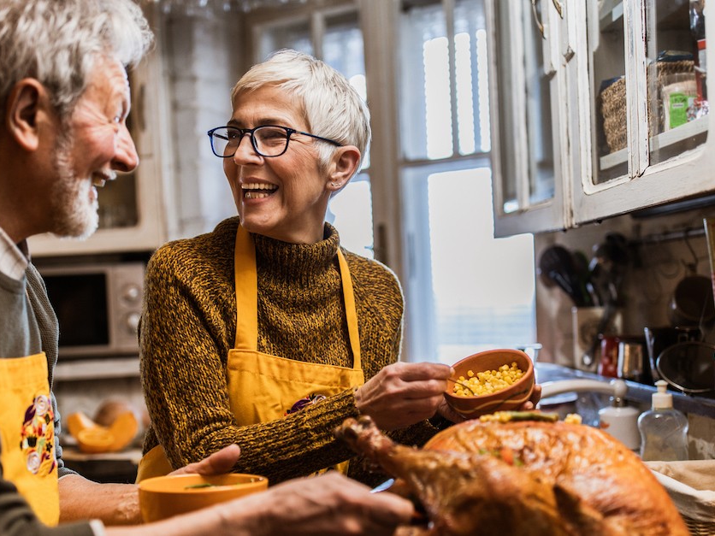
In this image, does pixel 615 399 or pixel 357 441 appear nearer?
pixel 357 441

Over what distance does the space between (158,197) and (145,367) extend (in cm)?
204

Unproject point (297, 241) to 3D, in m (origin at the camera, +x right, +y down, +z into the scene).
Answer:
(-0.11, -0.05, 1.66)

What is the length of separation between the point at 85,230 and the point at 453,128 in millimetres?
2415

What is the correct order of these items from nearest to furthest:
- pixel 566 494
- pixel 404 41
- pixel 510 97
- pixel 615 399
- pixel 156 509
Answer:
pixel 566 494 < pixel 156 509 < pixel 615 399 < pixel 510 97 < pixel 404 41

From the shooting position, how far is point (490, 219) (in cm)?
340

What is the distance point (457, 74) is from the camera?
3380 millimetres

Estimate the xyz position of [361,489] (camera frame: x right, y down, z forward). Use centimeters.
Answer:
(0, 22, 88)

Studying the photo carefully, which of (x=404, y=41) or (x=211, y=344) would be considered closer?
(x=211, y=344)

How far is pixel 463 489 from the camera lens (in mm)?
863

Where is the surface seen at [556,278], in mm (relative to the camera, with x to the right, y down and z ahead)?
(621, 32, 2781)

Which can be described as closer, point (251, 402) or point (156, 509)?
point (156, 509)

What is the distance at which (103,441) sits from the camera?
3053mm

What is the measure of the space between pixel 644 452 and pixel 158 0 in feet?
7.65

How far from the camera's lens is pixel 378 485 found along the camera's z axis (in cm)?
192

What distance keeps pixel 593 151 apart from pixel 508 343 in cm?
166

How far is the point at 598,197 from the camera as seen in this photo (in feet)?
5.84

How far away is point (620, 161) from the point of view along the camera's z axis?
1674 millimetres

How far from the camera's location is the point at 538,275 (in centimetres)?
302

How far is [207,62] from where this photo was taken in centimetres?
359

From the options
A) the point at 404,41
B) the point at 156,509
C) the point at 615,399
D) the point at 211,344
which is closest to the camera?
the point at 156,509

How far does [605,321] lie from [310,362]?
1298mm

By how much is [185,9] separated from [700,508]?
2.84 meters
